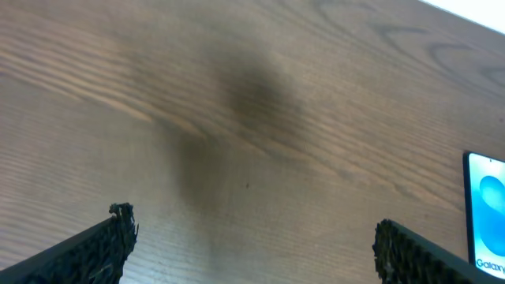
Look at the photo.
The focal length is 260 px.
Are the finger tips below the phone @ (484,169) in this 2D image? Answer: yes
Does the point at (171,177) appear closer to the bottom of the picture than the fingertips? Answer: no
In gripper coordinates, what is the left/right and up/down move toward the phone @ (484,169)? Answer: right by 321 mm and down by 117 mm
